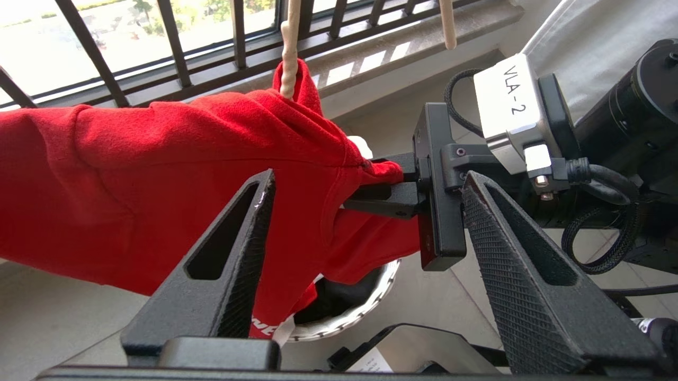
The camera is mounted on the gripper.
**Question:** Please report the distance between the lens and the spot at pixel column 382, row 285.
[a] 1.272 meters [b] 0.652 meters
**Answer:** [b] 0.652 meters

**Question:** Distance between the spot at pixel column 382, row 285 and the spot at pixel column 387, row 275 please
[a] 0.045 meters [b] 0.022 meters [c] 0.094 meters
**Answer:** [b] 0.022 meters

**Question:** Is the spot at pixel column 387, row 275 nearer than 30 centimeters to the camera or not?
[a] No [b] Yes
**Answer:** [a] No

